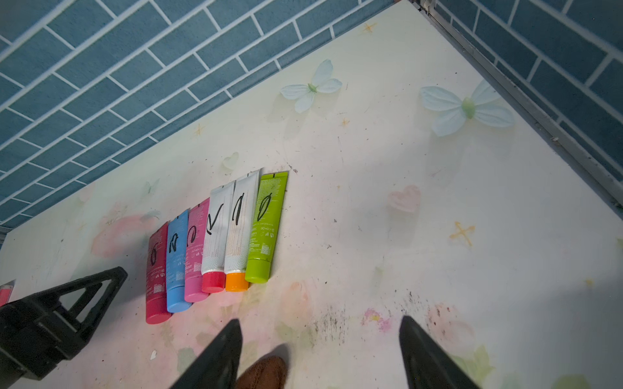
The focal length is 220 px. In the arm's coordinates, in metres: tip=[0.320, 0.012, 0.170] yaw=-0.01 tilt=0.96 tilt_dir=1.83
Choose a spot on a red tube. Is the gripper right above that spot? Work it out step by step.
Red tube: at (156, 266)
Where the gripper would land: (368, 317)
Error right in the picture ≈ -0.318 m
Error up in the picture ≈ 0.061 m
Picture right, in the arm's axes = (cos(yaw), sin(yaw)) = (cos(-0.01), sin(-0.01)) = (1.000, -0.010)
Picture up, in the arm's axes = (-sin(yaw), cos(yaw)) = (0.010, 1.000)
Move = error right × picture right + error up × picture up = -0.318 × (1.000, -0.010) + 0.061 × (0.010, 1.000) = (-0.317, 0.064) m
Target = tip + move = (0.320, 0.012) + (-0.317, 0.064) = (0.003, 0.076) m
Distance to move = √((-0.317)² + 0.064²) = 0.323 m
Lined up (within 0.02 m)? 0.323 ≥ 0.02, so no
